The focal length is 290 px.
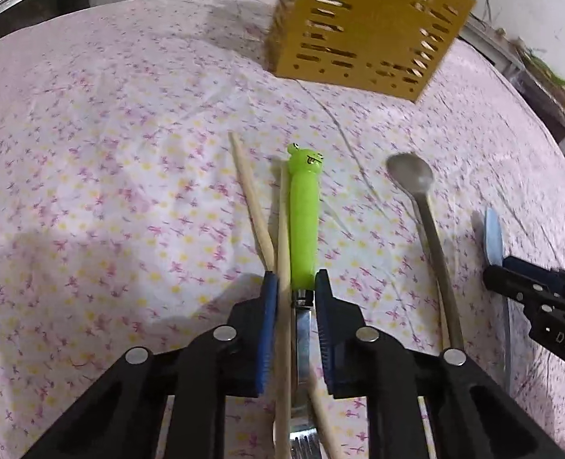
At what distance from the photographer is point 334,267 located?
0.148 m

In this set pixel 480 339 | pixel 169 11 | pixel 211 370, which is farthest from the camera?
pixel 169 11

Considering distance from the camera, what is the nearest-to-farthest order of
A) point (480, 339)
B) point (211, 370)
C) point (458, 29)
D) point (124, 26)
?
point (211, 370) → point (480, 339) → point (458, 29) → point (124, 26)

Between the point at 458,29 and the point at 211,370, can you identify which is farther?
the point at 458,29

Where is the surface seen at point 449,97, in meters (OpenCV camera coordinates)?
(0.204, -0.159, 0.280)

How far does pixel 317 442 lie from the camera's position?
0.102 m

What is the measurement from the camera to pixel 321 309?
0.100m

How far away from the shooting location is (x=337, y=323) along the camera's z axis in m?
0.089

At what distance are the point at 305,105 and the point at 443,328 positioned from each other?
18.1 centimetres

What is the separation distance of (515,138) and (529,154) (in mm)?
33

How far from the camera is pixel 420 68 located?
0.701ft

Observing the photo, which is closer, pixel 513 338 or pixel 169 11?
pixel 513 338

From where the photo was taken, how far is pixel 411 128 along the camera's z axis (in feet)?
0.728

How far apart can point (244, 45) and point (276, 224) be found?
18.1 cm

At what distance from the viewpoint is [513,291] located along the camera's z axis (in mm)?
142

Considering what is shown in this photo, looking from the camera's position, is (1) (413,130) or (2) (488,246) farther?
(1) (413,130)

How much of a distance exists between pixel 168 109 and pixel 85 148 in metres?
0.061

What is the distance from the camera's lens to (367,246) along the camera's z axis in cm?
15.8

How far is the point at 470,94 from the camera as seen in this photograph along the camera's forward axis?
0.309 metres

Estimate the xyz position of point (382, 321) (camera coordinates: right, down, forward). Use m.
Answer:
(0.052, 0.049, 0.140)

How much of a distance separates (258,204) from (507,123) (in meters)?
0.403

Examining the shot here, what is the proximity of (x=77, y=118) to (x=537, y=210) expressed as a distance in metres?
0.444

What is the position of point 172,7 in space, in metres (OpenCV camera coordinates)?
(-0.131, -0.249, 0.237)
